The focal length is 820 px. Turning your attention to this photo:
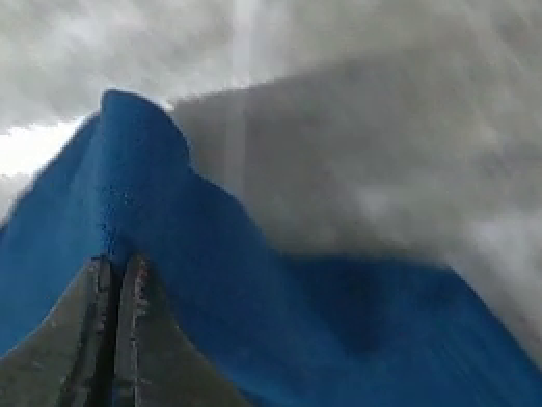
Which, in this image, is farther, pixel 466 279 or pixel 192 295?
pixel 466 279

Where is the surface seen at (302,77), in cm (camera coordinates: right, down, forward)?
(0.8, -3.6, 23.9)

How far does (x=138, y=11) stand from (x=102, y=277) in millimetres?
136

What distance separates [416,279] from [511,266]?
0.025 meters

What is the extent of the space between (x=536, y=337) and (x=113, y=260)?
135 millimetres

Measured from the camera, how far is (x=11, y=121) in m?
0.265

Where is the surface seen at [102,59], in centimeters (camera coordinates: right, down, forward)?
(-5.3, -4.6, 25.3)

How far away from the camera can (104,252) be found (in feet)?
0.500

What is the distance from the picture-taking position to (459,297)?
0.236 m

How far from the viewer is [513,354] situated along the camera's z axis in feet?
0.769

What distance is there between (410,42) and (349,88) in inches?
0.80

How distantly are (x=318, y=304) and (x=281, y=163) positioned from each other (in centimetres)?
4.3

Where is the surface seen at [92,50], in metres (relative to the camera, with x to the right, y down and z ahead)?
(-0.057, -0.049, 0.253)

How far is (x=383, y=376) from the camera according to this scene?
0.787ft

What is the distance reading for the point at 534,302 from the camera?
9.18 inches

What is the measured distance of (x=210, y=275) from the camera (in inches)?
6.65

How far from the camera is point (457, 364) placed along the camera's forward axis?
0.237 meters

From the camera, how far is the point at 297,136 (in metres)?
0.241

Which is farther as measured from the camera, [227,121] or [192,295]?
[227,121]

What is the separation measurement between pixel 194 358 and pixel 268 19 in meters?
0.158
